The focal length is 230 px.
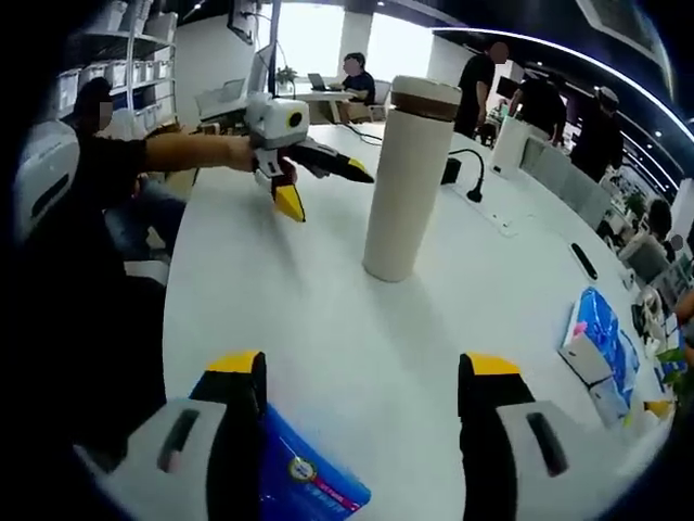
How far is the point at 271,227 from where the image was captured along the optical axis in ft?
1.075

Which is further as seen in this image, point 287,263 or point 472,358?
point 287,263

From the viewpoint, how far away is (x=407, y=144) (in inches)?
6.69

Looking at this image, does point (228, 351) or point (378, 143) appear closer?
point (228, 351)

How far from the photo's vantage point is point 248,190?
0.401 metres

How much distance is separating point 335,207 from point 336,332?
22.4 cm

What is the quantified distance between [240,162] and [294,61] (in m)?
4.324

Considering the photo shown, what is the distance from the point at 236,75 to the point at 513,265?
451.8cm

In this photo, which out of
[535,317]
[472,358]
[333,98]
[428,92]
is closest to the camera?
[472,358]

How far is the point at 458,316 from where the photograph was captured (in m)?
0.251

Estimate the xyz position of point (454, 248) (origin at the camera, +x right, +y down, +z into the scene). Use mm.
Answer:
(150, -5, 342)

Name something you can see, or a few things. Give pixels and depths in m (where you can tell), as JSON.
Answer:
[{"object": "cup", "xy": [403, 185], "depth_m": 0.195}, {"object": "blue pack", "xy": [304, 472]}]

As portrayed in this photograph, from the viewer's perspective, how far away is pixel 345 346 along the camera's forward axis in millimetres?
215

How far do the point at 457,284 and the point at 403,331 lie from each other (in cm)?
10.7

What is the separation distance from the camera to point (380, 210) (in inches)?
8.96

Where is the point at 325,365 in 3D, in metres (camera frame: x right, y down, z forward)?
(-0.033, 0.109, 0.198)

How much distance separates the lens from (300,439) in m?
0.113

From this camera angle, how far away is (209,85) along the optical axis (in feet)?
8.269
